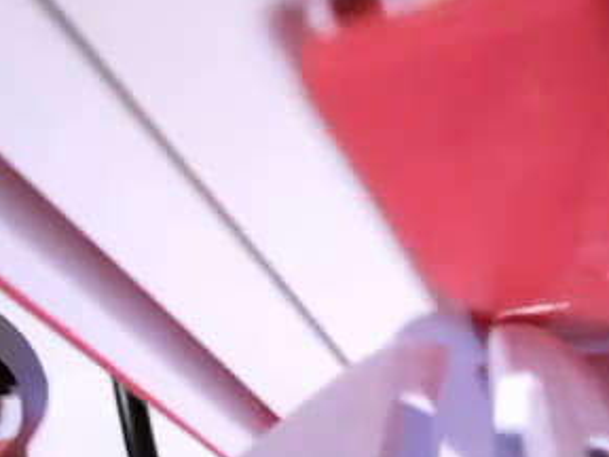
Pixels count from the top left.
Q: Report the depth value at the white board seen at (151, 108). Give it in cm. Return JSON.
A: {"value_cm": 5.5}
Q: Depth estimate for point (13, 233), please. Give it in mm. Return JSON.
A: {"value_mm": 68}
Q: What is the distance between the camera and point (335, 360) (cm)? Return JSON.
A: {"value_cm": 7.7}
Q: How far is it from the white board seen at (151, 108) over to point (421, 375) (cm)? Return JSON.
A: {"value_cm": 3.0}
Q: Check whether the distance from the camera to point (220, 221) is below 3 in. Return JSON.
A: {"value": true}
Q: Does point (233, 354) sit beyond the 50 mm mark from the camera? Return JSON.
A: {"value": true}
